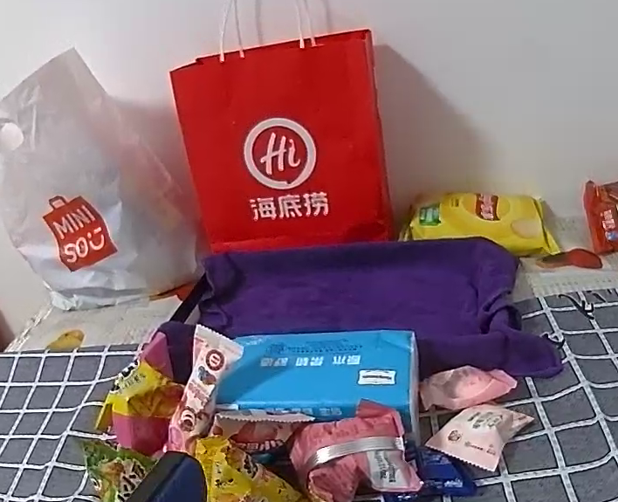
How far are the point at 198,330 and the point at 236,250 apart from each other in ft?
0.97

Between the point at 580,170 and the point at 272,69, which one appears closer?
the point at 272,69

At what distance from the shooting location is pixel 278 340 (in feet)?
1.41

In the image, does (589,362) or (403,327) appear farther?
(403,327)

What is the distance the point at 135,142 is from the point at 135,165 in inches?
1.30

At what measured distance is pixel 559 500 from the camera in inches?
11.79

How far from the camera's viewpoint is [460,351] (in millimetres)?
422

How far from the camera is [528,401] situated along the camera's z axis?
1.277 feet

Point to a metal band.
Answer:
[354, 446]

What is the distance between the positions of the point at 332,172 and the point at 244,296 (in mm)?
174

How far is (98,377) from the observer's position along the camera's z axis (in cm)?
53.0

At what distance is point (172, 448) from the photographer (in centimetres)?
38.2

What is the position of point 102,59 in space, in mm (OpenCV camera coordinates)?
(-299, -266, 683)

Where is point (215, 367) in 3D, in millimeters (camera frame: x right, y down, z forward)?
(-68, 80, 369)

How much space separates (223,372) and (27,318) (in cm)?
74.5

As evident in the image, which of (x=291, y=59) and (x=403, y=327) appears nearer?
(x=403, y=327)

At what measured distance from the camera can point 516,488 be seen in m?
0.32

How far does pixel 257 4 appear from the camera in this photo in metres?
0.63
